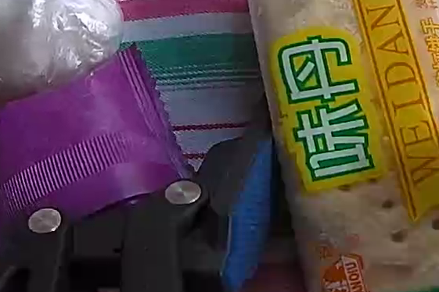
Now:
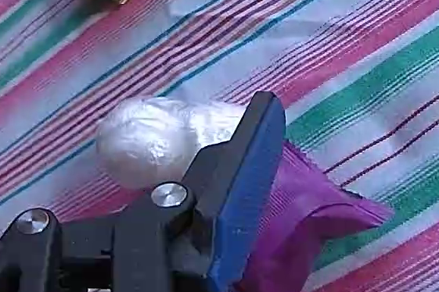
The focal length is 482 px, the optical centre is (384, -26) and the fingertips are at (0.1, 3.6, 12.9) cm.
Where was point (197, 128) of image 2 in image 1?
out of view
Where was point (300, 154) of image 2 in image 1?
[152, 91]
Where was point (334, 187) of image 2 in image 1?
[177, 154]
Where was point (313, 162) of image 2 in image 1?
[165, 108]
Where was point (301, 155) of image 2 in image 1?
[154, 93]
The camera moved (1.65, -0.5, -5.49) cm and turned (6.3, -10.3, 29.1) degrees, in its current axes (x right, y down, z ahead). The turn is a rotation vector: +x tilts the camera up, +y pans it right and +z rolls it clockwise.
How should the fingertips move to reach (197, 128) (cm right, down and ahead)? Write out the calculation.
Match in image 1: out of view, so can't triangulate
Depth: about 15.8 cm
Right of the camera: about -6.7 cm
Down from the camera: about 5.5 cm
From the fingertips = (right, down, depth) - fingertips = (-6.7, 5.5, 15.8) - (0.1, 3.6, 12.9) = (-6.8, 1.9, 2.9) cm
Is that point where the fingertips would close? no
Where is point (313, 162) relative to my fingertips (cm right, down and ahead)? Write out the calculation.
Match in image 1: (165, 108)
Lens distortion: significant, but it mostly cancels in the depth
Without the rotation = (165, 108) rotated by (-6.3, 10.3, -29.1) degrees = (355, 227)
Parallax in y = 227 - 162 = 65 px
Pixels from centre = 227 - (-26) = 253 px
Depth = (focal length * move down - pixels from centre * move ahead) / parallax = (482 * (-0.5) - 253 * (-5.49)) / 65 = (-241 - (-1388.97)) / 65 = 1147.97 / 65 = 17.7 cm
Right of the camera: about -2.8 cm
Down from the camera: about 7.3 cm
From the fingertips = (right, down, depth) - fingertips = (-2.8, 7.3, 17.7) - (0.1, 3.6, 12.9) = (-2.9, 3.7, 4.8) cm
Is that point where the fingertips would close? no
